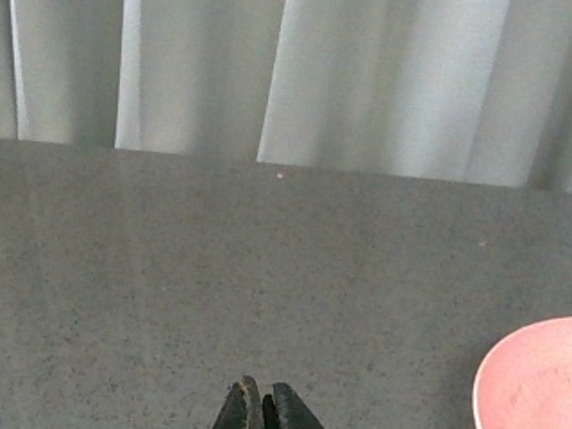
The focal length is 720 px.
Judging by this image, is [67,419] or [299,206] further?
[299,206]

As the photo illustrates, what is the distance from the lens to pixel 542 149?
2.389ft

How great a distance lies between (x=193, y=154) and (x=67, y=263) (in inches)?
9.32

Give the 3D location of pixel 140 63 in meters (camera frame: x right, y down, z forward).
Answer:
(-0.139, -0.143, 0.676)

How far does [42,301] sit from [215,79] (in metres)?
0.301

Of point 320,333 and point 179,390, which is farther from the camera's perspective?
point 320,333

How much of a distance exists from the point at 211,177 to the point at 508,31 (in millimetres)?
299

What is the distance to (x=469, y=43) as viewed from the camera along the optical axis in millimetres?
658

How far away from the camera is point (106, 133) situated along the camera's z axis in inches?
30.04

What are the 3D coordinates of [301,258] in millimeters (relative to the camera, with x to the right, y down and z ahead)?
(11, 36, 589)

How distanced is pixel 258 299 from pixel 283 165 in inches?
9.49

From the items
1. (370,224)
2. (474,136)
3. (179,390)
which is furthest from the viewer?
(474,136)

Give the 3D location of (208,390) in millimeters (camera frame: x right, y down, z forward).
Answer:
(-49, 110, 439)

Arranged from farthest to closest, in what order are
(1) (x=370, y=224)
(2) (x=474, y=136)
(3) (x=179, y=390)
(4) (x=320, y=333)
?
(2) (x=474, y=136) > (1) (x=370, y=224) > (4) (x=320, y=333) > (3) (x=179, y=390)

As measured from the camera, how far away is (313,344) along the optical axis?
1.610ft

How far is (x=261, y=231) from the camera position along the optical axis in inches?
24.59

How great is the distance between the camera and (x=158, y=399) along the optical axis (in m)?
0.428

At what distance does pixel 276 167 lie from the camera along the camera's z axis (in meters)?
0.752

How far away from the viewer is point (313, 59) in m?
0.673

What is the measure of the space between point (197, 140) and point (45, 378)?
358 millimetres

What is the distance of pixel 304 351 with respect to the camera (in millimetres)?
482

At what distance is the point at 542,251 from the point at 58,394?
1.365 ft

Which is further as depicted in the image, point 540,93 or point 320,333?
point 540,93
